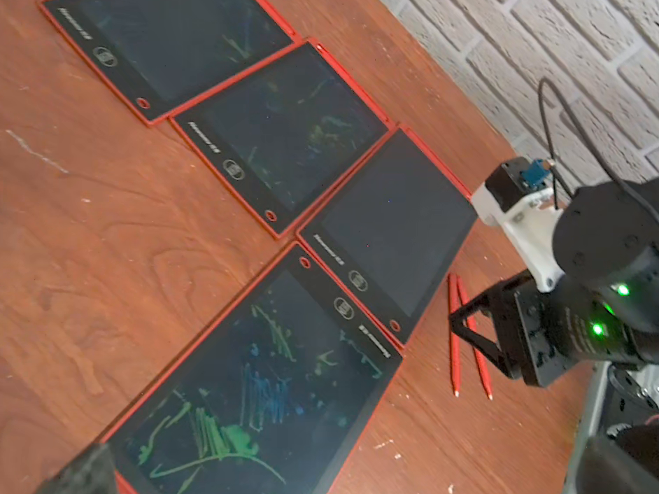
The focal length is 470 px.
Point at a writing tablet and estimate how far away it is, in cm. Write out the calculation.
Pixel: (232, 443)
Endpoints: (190, 349), (331, 483)
Size in pixels = √((331 - 190)² + (483 - 349)²) = 195 px
True size ≈ 13.9 cm
Depth = focal length · true size / size in pixels = 470 · 13.9 / 195 = 33.5 cm
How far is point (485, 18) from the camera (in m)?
0.638
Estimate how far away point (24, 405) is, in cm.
28.4
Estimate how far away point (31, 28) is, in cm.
39.6
